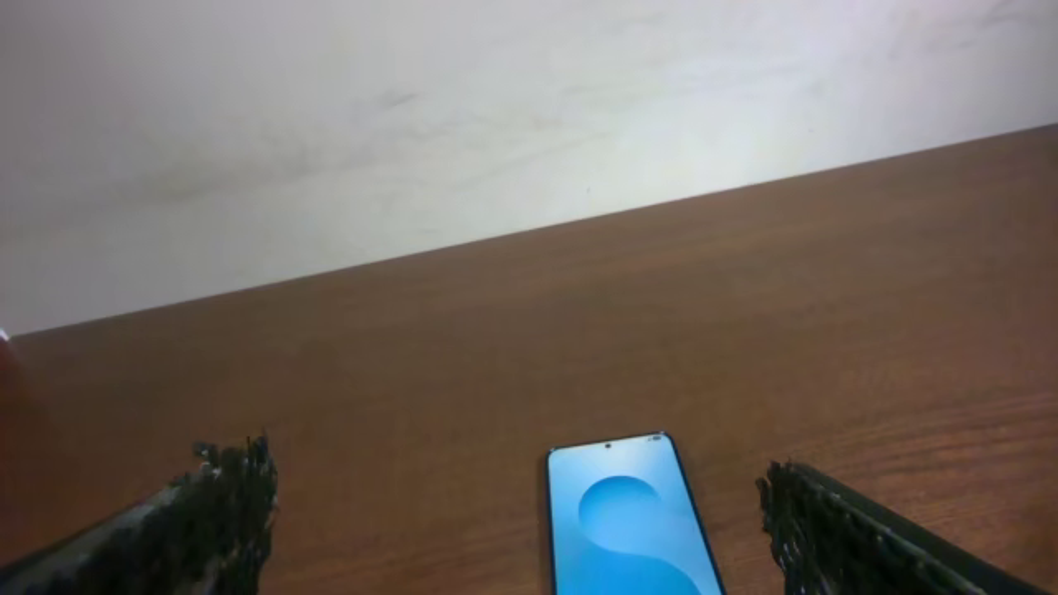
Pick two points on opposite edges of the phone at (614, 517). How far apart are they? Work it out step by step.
Real size ≈ 7.7 cm
Edges: (549, 521), (696, 513)
Size in pixels = √((696 - 549)² + (521 - 513)²) = 147 px
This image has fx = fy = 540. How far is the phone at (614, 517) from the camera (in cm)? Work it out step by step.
Depth = focal length × real size / size in pixels = 540 × 7.7 / 147 = 28.3 cm
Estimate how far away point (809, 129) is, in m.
0.615
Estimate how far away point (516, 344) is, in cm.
43.9
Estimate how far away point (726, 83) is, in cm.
57.8
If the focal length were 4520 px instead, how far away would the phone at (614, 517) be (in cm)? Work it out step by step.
Depth = focal length × real size / size in pixels = 4520 × 7.7 / 147 = 236.8 cm
